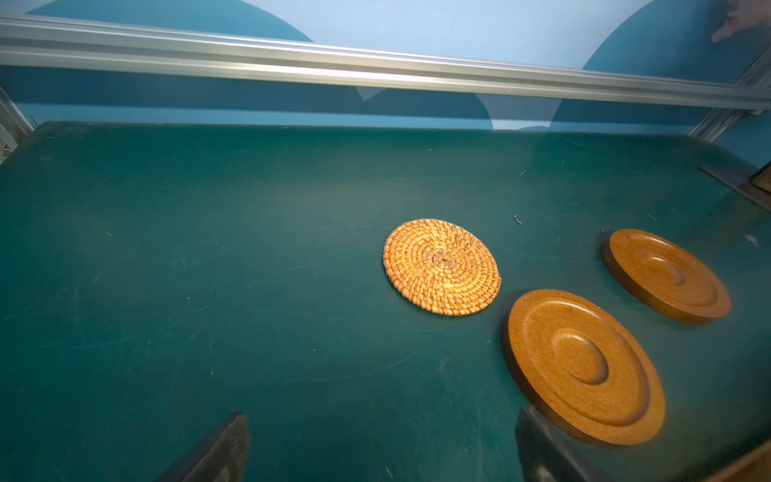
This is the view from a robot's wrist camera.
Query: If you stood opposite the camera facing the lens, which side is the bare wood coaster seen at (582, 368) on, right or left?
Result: Left
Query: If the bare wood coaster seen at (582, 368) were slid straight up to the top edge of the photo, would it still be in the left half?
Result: No
